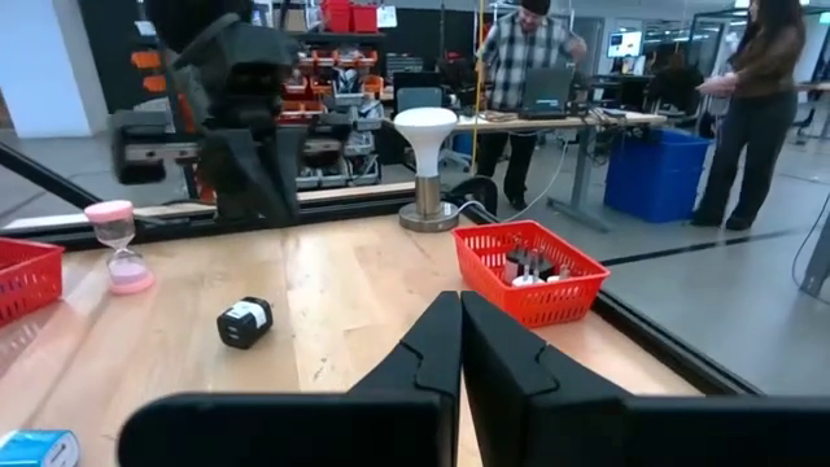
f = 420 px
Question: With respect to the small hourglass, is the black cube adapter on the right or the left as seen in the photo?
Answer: right

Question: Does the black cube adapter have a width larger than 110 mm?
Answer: No

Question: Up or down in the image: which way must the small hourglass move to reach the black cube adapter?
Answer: down

